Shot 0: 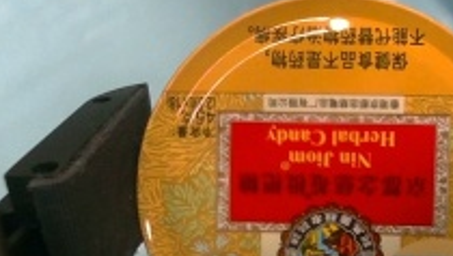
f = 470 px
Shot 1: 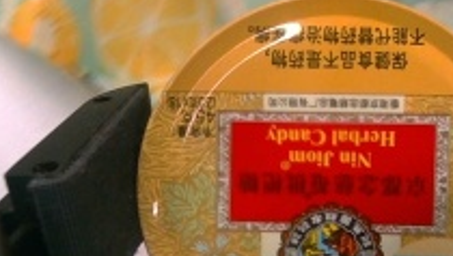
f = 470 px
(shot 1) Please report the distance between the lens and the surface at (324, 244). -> 7.4 centimeters
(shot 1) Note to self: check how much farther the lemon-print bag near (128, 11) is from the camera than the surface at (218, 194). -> 12.2 centimeters
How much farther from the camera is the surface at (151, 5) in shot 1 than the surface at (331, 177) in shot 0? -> 12.4 centimeters
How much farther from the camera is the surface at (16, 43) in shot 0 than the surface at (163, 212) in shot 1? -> 10.5 centimeters
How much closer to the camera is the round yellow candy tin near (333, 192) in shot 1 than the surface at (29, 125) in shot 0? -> 10.1 centimeters
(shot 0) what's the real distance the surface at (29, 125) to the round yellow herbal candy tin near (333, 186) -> 13.2 centimeters
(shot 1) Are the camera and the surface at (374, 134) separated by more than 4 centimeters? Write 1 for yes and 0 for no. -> 1
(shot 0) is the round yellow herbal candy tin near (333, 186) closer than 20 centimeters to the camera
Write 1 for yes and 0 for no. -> 1
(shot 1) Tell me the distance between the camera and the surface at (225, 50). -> 7.9 centimeters
